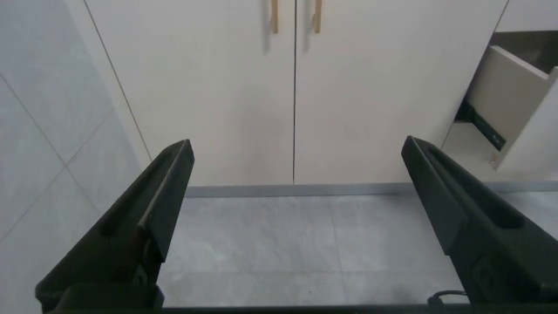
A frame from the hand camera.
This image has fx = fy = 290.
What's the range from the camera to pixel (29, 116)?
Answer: 17.0 inches
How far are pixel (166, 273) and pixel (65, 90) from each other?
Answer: 20.1 inches
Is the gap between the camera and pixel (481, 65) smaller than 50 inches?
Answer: yep
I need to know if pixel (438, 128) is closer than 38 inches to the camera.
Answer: yep
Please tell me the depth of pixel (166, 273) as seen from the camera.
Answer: 30.2 inches
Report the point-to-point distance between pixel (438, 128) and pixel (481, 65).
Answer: 6.8 inches
